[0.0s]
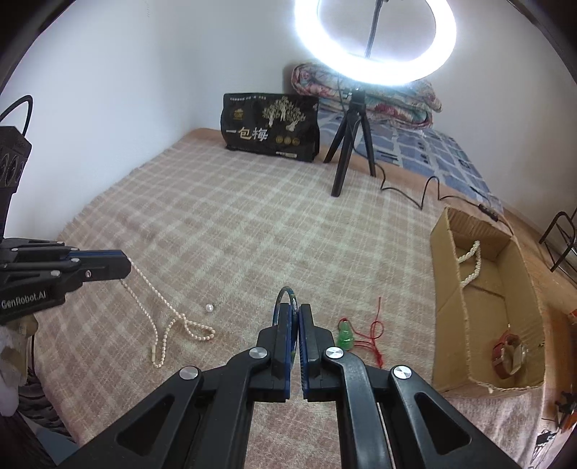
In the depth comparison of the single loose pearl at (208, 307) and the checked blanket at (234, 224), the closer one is the single loose pearl.
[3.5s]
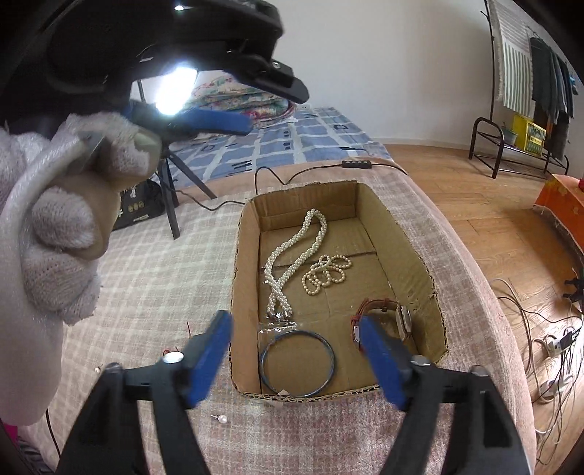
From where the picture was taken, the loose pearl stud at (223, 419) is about 16.3 centimetres away.
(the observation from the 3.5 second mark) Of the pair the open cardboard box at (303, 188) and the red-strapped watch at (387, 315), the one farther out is the open cardboard box.
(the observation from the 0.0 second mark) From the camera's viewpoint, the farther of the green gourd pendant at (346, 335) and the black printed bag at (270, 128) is the black printed bag.
